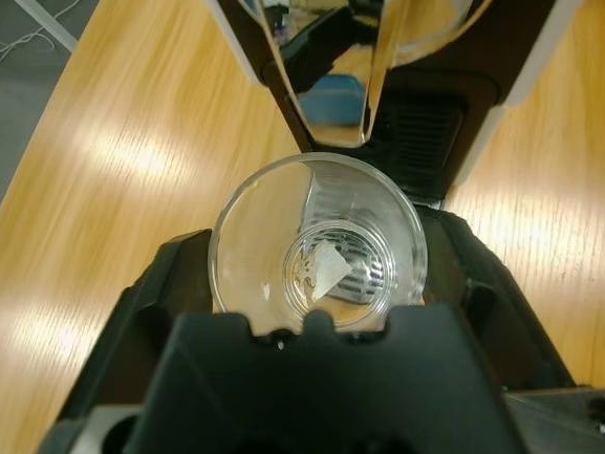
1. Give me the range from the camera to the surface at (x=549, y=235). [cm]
Roughly 19 centimeters
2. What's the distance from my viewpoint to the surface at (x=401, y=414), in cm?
Roughly 4 centimeters
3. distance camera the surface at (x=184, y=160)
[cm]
Roughly 28 centimeters
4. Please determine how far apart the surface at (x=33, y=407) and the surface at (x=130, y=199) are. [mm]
Roughly 187 millimeters
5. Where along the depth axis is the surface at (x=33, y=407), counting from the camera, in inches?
Roughly 10 inches
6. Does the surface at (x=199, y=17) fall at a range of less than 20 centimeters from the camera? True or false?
False
